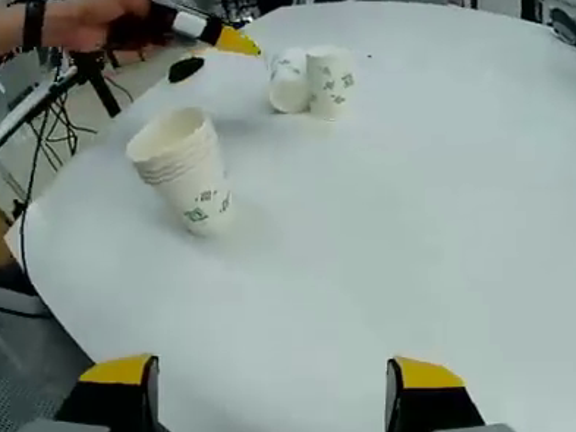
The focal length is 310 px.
Looking at this photo, what's the depth of the table @ 504,202?
A) 79.8 centimetres B) 12.7 centimetres C) 23.5 centimetres D) 43.3 centimetres
C
distance the table @ 504,202 and the point at 367,321
A) 6.4 centimetres B) 17.3 centimetres C) 3.9 centimetres D) 10.5 centimetres
B
From this vantage point, how far off is the point at 321,57?
A) 32.4 centimetres B) 21.4 centimetres
A
Give the range difference of the point at 374,154 relative to the point at 367,321.
A) 6.5 centimetres B) 3.7 centimetres C) 19.9 centimetres D) 11.4 centimetres
D
which one closer to camera, the point at 359,267 or the point at 380,18?
A) the point at 359,267 B) the point at 380,18
A
